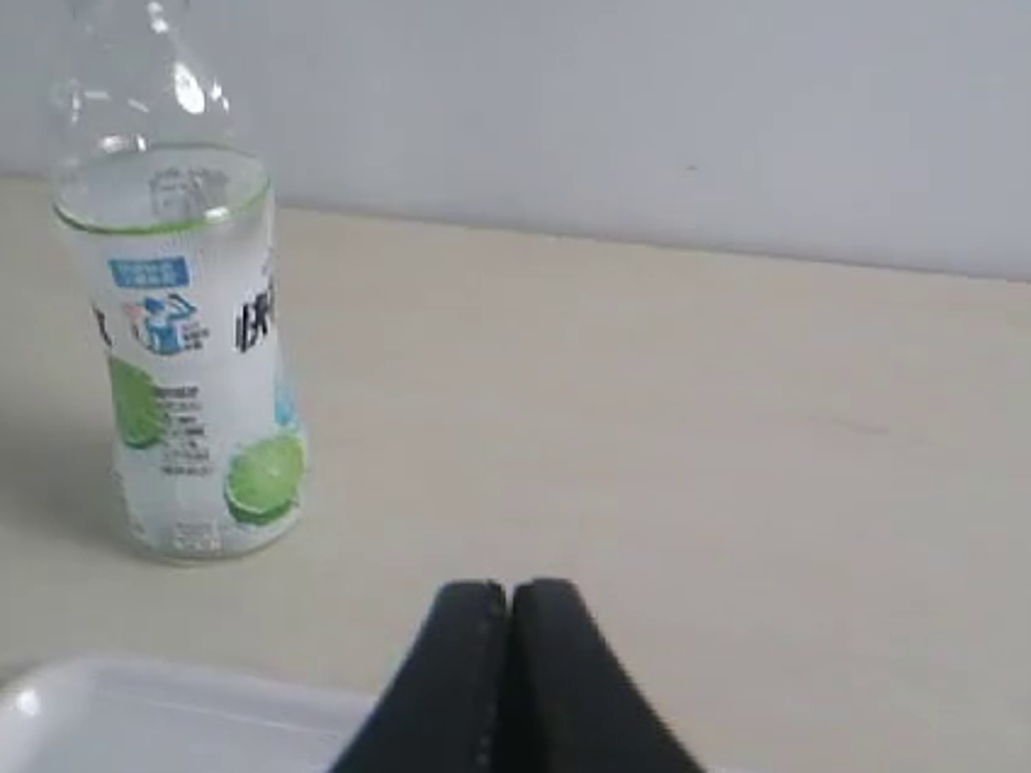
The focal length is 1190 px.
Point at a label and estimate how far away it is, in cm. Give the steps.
Location: (212, 443)
Opposite edges: (111, 370), (277, 334)
Size in pixels = sqrt((277 - 111)^2 + (370 - 334)^2) = 170 px
True size ≈ 5.2 cm
Distance = focal length * true size / size in pixels = 1190 * 5.2 / 170 = 36.4 cm
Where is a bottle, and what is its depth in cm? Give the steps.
Location: (164, 202)
Opposite edges: (77, 257), (273, 211)
Size in pixels = sqrt((273 - 77)^2 + (257 - 211)^2) = 201 px
True size ≈ 5.9 cm
Distance = focal length * true size / size in pixels = 1190 * 5.9 / 201 = 34.9 cm
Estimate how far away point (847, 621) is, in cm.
38.2
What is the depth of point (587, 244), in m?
0.59
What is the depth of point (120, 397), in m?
0.39
